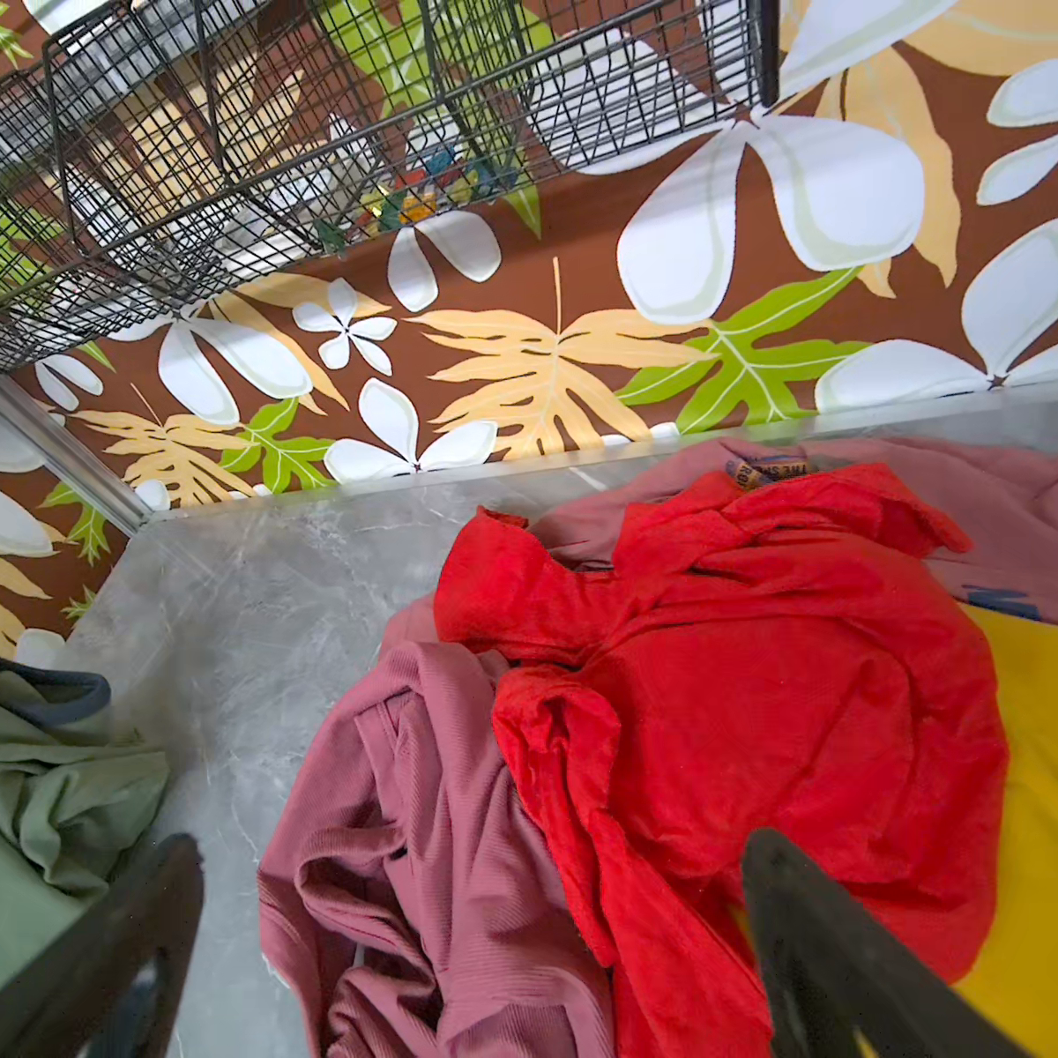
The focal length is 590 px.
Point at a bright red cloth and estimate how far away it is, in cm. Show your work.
Position in the image: (753, 681)
Opposite edges: (521, 798), (998, 718)
Apparent size = √((998 - 521)² + (798 - 718)²) = 484 px
Physical size ≈ 20.8 cm
Depth = focal length × physical size / apparent size = 590 × 20.8 / 484 = 25.4 cm
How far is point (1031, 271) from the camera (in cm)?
38.1
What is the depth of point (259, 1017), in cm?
37.0
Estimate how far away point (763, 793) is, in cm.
25.2
